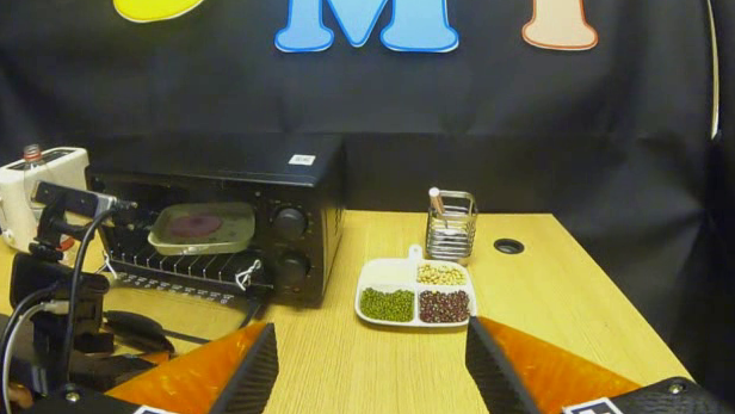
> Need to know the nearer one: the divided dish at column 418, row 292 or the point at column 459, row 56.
The divided dish at column 418, row 292 sits closer.
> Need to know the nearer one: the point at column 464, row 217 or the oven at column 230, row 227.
The oven at column 230, row 227 sits closer.
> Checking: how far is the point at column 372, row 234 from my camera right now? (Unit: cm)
70.5 centimeters.
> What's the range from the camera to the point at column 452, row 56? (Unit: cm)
That's 67.5 centimeters.
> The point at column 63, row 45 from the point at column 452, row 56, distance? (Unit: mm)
Close to 945 millimeters.
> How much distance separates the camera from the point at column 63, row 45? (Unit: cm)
It's 65.2 centimeters away.
